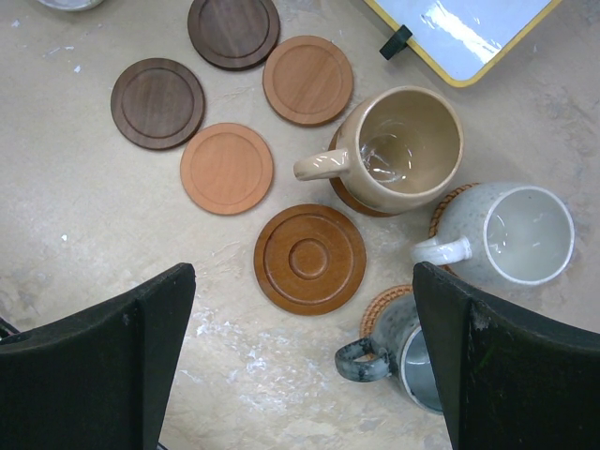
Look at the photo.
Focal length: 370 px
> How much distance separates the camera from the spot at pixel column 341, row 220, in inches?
The depth of the spot at pixel column 341, row 220 is 14.2 in.
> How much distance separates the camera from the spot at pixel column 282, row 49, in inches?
The depth of the spot at pixel column 282, row 49 is 14.2 in.
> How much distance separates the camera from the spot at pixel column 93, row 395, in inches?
The depth of the spot at pixel column 93, row 395 is 3.1 in.
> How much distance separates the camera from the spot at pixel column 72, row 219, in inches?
The depth of the spot at pixel column 72, row 219 is 14.0 in.
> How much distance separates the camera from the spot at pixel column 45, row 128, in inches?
The depth of the spot at pixel column 45, row 128 is 13.9 in.
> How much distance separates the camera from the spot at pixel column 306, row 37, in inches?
The depth of the spot at pixel column 306, row 37 is 14.3 in.
